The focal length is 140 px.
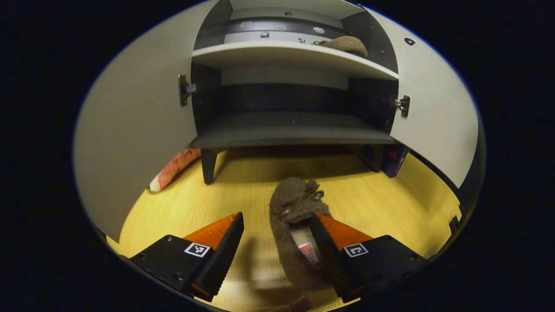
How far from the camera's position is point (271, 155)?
39.7 cm

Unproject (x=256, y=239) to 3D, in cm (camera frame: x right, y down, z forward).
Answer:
(-3.2, 14.2, 17.8)

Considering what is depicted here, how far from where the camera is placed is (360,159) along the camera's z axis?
388 millimetres

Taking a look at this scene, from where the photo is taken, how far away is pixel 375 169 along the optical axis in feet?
1.07

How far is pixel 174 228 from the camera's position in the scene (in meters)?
0.17

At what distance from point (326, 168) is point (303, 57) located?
322 mm

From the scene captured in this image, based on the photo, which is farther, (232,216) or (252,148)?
(252,148)

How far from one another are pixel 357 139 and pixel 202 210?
0.34 m

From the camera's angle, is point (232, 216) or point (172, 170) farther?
point (172, 170)

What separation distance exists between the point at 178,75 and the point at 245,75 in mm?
329

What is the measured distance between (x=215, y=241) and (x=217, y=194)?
0.624ft

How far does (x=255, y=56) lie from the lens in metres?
0.23

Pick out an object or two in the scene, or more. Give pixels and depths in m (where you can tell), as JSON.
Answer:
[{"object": "yellow wooden floor", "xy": [373, 203], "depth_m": 0.231}, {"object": "open shoe cabinet", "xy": [286, 130], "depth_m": 0.261}, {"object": "brown fuzzy shoe", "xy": [291, 203]}, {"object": "dark box", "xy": [392, 158], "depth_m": 0.287}]

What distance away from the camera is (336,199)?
25.0cm

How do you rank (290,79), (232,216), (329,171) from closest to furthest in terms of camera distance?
1. (232,216)
2. (329,171)
3. (290,79)

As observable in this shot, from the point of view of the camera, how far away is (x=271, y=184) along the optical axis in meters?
0.29

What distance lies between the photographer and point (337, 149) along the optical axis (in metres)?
0.44

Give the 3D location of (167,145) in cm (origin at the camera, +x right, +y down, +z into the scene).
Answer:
(-14.0, -1.8, 13.7)
